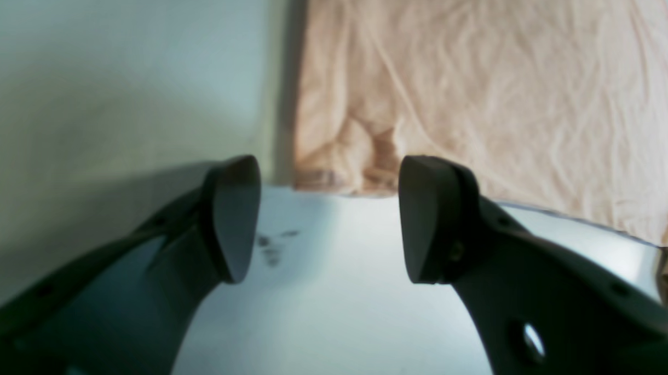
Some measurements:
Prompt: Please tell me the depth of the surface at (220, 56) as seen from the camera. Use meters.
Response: 0.123m

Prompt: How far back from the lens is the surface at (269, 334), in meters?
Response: 0.120m

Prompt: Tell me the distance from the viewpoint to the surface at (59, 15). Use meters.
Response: 0.102m

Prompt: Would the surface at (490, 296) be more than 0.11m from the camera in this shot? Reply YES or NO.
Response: NO

